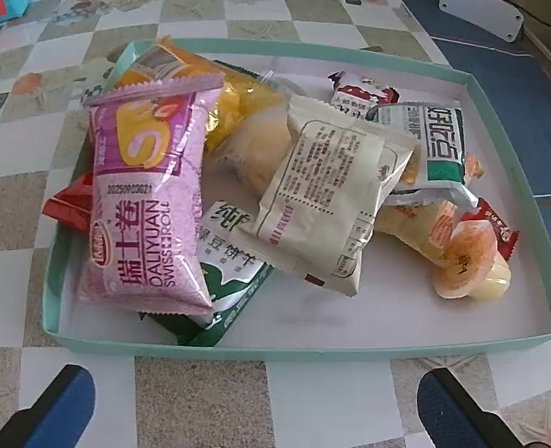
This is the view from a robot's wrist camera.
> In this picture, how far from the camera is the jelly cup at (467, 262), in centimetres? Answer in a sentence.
In this image, the depth of the jelly cup at (467, 262) is roughly 19.6 cm.
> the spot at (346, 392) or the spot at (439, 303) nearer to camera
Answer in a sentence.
In the depth comparison of the spot at (346, 392) and the spot at (439, 303), the closer one is the spot at (346, 392).
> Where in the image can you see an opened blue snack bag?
I can't answer that: there isn't an opened blue snack bag in the photo.
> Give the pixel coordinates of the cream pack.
(328, 195)
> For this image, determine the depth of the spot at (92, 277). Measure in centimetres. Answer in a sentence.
The spot at (92, 277) sits 14.9 cm from the camera.
